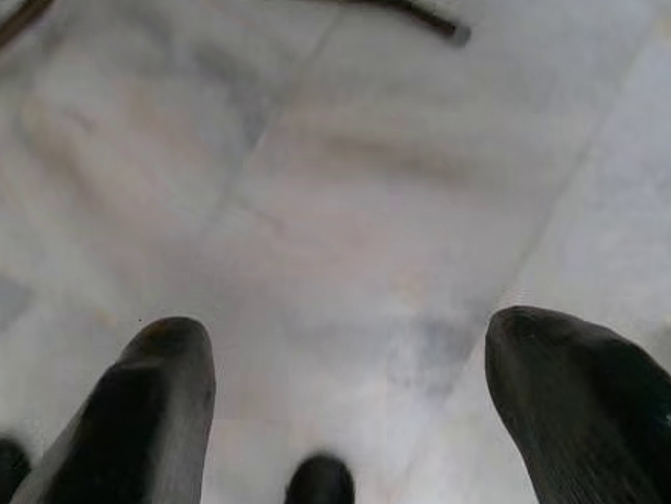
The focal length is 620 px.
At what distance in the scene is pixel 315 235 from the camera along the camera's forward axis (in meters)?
0.692

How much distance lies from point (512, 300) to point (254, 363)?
28.2cm

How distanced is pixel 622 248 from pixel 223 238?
1.420 ft

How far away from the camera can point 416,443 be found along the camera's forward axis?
0.638 metres

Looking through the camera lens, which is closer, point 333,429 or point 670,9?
point 333,429

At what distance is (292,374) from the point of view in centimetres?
65.4

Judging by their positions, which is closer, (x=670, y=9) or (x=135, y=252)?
(x=135, y=252)

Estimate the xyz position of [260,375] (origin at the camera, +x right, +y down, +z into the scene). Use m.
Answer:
(-0.080, 0.132, 0.653)

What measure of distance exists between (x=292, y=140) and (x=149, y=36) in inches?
9.12

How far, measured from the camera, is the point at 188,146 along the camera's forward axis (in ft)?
2.363

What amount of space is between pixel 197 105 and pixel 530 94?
38.4cm

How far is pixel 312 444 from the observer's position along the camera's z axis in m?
0.636

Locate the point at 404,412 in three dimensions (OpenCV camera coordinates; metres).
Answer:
(0.071, 0.168, 0.645)

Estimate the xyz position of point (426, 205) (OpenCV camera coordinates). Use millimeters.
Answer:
(99, -50, 702)

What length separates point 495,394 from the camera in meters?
0.105

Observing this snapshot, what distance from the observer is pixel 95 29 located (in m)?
0.780

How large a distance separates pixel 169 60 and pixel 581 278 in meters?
0.535

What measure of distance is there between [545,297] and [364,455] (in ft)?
0.835

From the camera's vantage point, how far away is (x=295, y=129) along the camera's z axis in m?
0.724

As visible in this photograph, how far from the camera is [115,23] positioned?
2.560 feet

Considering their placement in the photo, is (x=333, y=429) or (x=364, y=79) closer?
(x=333, y=429)
